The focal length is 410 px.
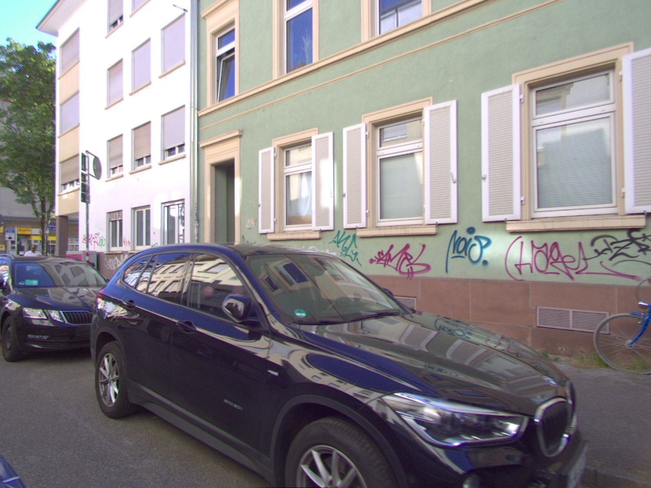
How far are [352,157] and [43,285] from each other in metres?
5.49

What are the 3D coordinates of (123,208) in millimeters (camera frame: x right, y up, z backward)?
(-7021, 1197, -13655)

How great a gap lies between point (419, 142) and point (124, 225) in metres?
13.5

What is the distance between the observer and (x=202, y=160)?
10.7m

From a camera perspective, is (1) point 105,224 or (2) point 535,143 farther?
(1) point 105,224

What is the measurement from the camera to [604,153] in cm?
550

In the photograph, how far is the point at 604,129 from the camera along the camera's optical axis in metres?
5.48

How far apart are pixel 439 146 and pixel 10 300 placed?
22.0 feet

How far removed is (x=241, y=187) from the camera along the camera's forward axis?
9643 millimetres

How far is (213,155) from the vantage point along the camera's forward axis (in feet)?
34.2

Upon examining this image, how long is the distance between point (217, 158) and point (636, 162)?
8.38 metres

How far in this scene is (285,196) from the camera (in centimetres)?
897

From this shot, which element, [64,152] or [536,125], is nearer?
[536,125]

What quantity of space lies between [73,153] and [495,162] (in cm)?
1735

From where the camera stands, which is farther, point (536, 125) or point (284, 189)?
point (284, 189)

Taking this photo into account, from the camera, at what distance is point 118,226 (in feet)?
51.6

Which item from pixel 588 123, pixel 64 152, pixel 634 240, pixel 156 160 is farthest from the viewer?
pixel 64 152

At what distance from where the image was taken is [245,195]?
956cm

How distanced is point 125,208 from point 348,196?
942cm

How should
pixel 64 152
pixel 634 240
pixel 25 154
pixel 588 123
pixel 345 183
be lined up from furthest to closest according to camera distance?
pixel 25 154 > pixel 64 152 > pixel 345 183 > pixel 588 123 > pixel 634 240

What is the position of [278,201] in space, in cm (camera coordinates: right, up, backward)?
(-105, 91, -888)

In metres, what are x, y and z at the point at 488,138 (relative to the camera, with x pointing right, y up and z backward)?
(2.37, 1.50, -6.07)

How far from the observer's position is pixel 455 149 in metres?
6.38
